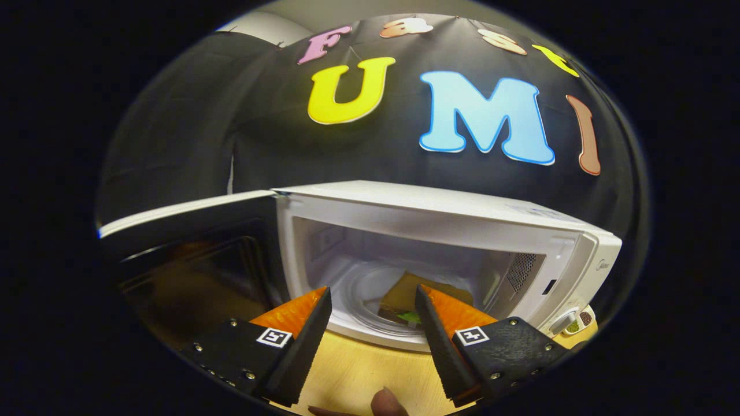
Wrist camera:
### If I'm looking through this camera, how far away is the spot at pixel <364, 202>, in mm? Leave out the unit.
162

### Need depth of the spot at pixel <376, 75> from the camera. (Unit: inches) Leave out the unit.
16.6

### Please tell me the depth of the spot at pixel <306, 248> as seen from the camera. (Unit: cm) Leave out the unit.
25.4

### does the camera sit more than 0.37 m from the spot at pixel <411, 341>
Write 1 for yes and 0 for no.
0

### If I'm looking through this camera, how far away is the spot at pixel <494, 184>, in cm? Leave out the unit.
37.4

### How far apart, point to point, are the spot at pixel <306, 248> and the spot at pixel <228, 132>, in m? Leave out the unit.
0.871

